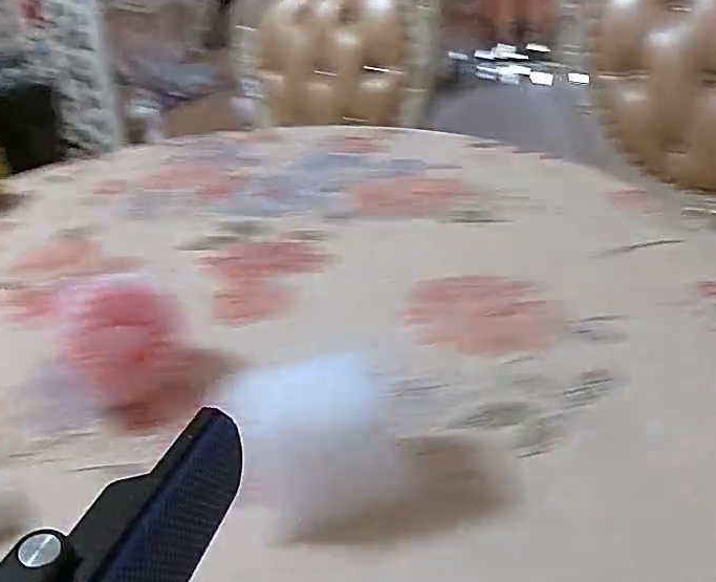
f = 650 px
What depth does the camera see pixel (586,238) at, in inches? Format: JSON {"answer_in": 18.6}
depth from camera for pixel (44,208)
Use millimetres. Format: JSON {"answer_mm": 815}
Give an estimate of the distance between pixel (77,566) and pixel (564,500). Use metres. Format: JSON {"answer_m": 0.226}
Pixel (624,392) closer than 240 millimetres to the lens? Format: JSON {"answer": false}
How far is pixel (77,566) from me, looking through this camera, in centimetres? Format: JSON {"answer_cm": 7.7}
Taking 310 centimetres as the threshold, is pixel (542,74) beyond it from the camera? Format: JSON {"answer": true}
